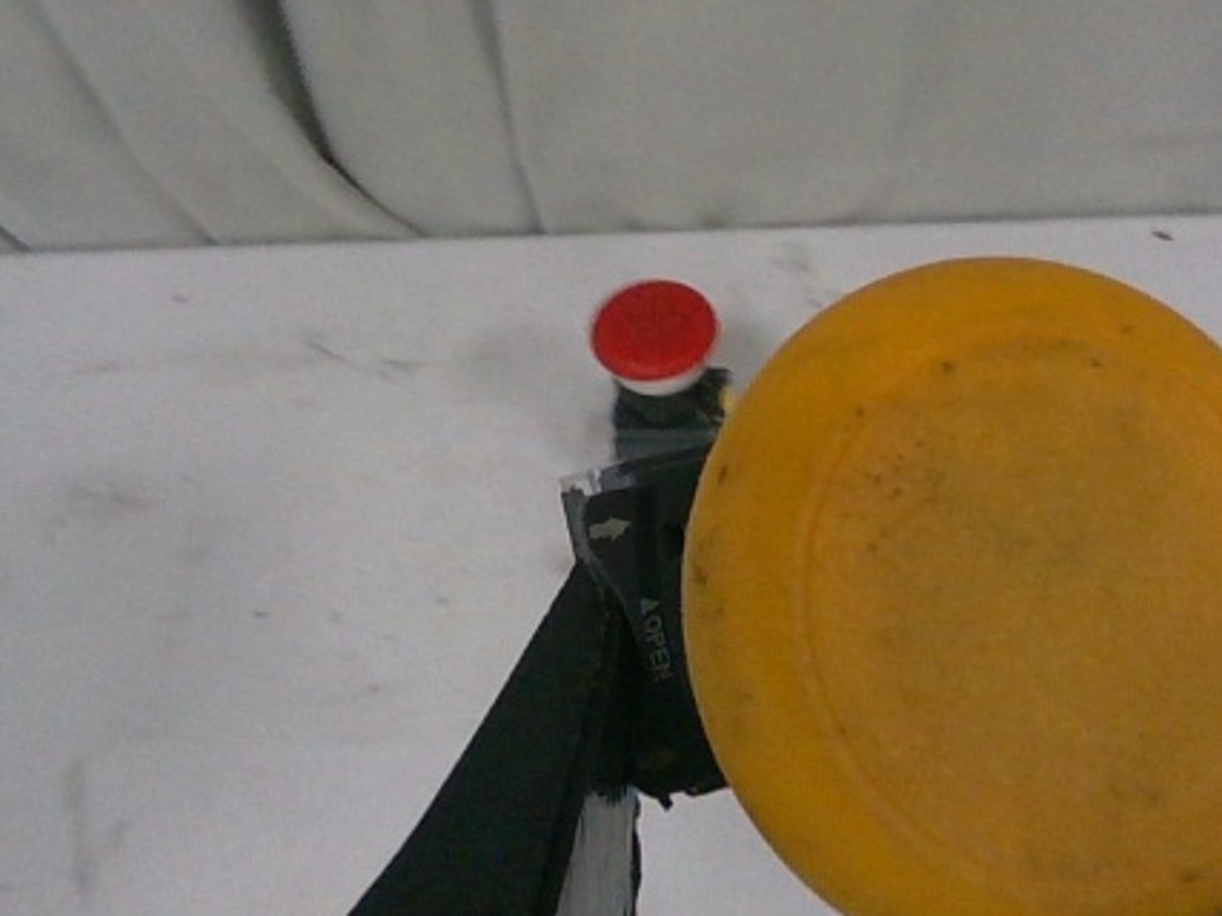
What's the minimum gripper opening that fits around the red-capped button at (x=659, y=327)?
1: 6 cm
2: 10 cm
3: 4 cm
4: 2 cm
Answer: 3
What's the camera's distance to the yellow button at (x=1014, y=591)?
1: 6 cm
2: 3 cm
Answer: 1
